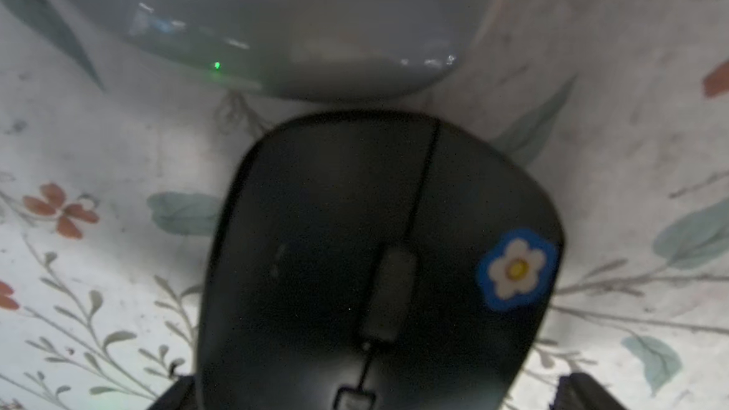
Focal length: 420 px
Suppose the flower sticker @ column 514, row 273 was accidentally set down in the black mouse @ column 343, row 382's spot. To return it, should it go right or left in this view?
Right.
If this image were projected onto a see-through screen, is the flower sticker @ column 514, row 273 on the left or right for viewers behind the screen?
Left.
